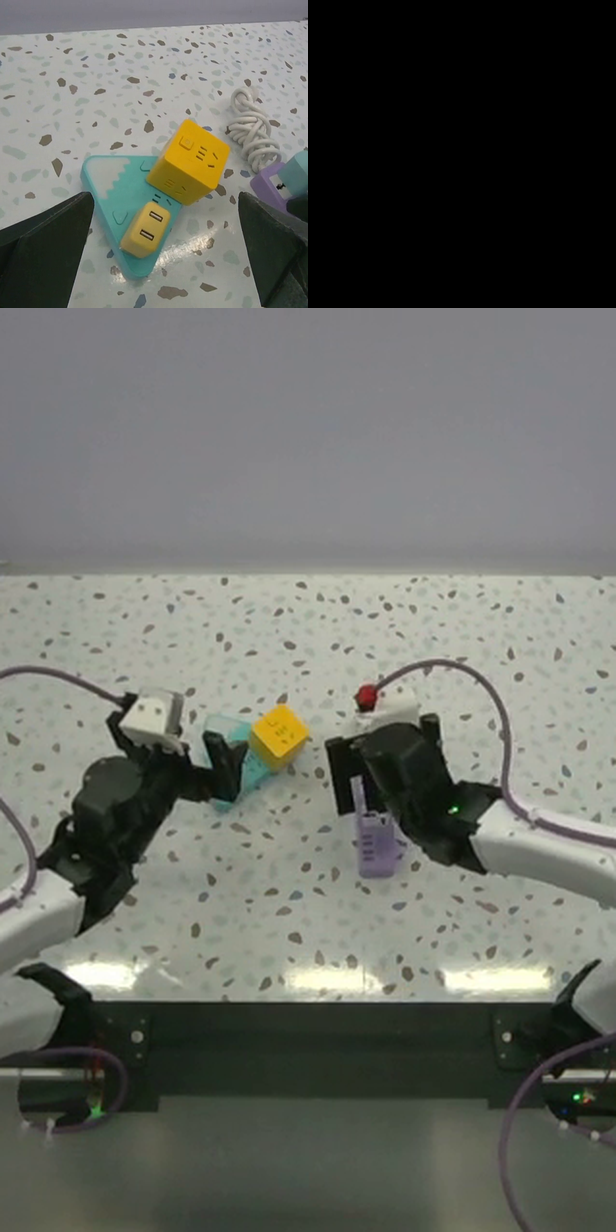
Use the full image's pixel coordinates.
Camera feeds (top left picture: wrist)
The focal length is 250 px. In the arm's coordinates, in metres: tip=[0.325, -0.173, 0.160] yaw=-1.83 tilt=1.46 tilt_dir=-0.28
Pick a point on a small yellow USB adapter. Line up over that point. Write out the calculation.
Small yellow USB adapter: pixel (145, 228)
Going straight down, the gripper lands at: (152, 236)
Gap right in the image ~ -0.007 m
Gap up in the image ~ 0.005 m
Image right, in the arm's axes = (cos(yaw), sin(yaw)) = (cos(-1.83), sin(-1.83)) = (-0.256, -0.967)
Image up, in the arm's axes = (-sin(yaw), cos(yaw)) = (0.967, -0.256)
Move = gap right * image right + gap up * image up = -0.007 * (-0.256, -0.967) + 0.005 * (0.967, -0.256) = (0.007, 0.005) m
New position = tip + move = (0.325, -0.173) + (0.007, 0.005) = (0.332, -0.168) m
Length of the move = sqrt(0.007**2 + 0.005**2) = 0.009 m
Lined up to begin with (within 0.02 m)? 0.009 < 0.02, so yes
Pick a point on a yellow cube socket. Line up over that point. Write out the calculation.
Yellow cube socket: pixel (187, 161)
Going straight down, the gripper lands at: (152, 236)
Gap right in the image ~ 0.027 m
Gap up in the image ~ 0.067 m
Image right, in the arm's axes = (cos(yaw), sin(yaw)) = (cos(-1.83), sin(-1.83)) = (-0.256, -0.967)
Image up, in the arm's axes = (-sin(yaw), cos(yaw)) = (0.967, -0.256)
Move = gap right * image right + gap up * image up = 0.027 * (-0.256, -0.967) + 0.067 * (0.967, -0.256) = (0.058, -0.043) m
New position = tip + move = (0.325, -0.173) + (0.058, -0.043) = (0.383, -0.216) m
Length of the move = sqrt(0.058**2 + (-0.043)**2) = 0.072 m
Lined up to begin with (within 0.02 m)? 0.072 >= 0.02, so no
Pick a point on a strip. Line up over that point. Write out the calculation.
Strip: pixel (271, 187)
Going straight down, the gripper lands at: (152, 236)
Gap right in the image ~ 0.154 m
Gap up in the image ~ 0.090 m
Image right, in the arm's axes = (cos(yaw), sin(yaw)) = (cos(-1.83), sin(-1.83)) = (-0.256, -0.967)
Image up, in the arm's axes = (-sin(yaw), cos(yaw)) = (0.967, -0.256)
Move = gap right * image right + gap up * image up = 0.154 * (-0.256, -0.967) + 0.090 * (0.967, -0.256) = (0.048, -0.172) m
New position = tip + move = (0.325, -0.173) + (0.048, -0.172) = (0.373, -0.345) m
Length of the move = sqrt(0.048**2 + (-0.172)**2) = 0.179 m
Lined up to begin with (within 0.02 m)? 0.179 >= 0.02, so no
